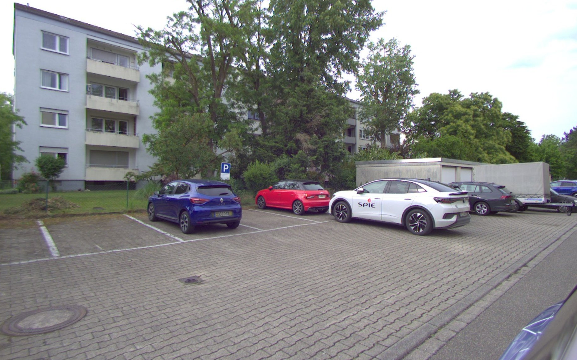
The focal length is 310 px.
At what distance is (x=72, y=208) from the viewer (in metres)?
11.6

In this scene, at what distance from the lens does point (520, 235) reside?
8.78 metres

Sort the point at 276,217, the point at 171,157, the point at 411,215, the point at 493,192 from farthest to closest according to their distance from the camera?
the point at 493,192, the point at 171,157, the point at 276,217, the point at 411,215

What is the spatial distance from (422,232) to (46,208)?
12503mm

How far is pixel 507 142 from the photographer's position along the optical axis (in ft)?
134

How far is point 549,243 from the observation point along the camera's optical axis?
25.1ft

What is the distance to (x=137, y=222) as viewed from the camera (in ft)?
32.8

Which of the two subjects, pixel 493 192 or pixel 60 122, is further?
pixel 60 122

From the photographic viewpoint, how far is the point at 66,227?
8939mm

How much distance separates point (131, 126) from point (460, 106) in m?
37.6

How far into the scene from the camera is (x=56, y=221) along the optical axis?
31.9ft

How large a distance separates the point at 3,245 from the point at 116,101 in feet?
71.7

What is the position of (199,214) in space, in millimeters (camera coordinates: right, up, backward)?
(-2372, -893, -8280)

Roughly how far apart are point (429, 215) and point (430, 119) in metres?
40.0

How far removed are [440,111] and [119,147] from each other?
39255 mm

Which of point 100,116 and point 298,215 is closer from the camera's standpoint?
point 298,215

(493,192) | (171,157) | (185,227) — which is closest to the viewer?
(185,227)

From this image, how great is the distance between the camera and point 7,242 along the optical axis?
22.5ft

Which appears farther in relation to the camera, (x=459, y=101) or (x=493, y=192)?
(x=459, y=101)

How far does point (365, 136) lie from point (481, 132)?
53.5 feet

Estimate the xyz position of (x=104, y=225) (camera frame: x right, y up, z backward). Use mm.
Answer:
(-5549, -1312, -9290)

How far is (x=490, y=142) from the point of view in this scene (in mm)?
39393

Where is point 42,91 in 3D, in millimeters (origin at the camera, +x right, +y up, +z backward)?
(-18189, 6329, -22542)
